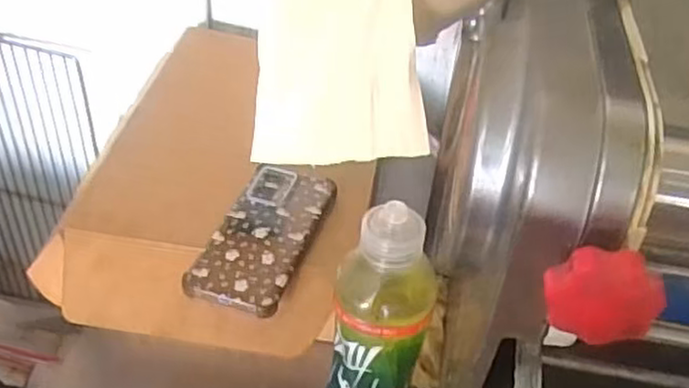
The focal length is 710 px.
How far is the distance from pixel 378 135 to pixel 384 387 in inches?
7.04

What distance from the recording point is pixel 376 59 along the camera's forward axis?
0.463 metres

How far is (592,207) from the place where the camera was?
293 mm

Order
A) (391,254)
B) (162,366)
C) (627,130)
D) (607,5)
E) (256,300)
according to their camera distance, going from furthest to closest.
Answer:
1. (162,366)
2. (256,300)
3. (391,254)
4. (607,5)
5. (627,130)

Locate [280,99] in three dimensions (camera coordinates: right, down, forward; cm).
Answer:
(-4.6, -6.8, 50.8)

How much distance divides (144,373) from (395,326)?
0.260 metres

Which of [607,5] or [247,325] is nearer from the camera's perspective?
[607,5]

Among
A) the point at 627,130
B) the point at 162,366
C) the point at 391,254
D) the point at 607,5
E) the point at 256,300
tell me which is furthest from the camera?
the point at 162,366

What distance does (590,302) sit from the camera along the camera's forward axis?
0.278 meters

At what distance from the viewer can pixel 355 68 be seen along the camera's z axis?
1.547ft

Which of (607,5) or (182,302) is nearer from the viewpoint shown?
(607,5)

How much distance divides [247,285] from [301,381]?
4.60 inches

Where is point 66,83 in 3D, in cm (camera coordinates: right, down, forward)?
(-38.8, -15.3, 98.2)

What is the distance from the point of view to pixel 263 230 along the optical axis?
1.985 feet

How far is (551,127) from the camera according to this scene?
29.6 cm

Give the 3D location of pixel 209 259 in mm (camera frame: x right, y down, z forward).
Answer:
(-110, 53, 575)

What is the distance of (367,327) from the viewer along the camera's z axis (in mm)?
462

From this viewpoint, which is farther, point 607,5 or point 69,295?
point 69,295

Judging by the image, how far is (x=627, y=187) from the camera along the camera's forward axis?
28.8 cm

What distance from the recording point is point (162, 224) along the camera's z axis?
63.0 centimetres

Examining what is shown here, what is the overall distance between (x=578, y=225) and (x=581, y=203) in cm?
1.0

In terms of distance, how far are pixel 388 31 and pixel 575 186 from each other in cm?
20.0

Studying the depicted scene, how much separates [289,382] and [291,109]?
25.0cm
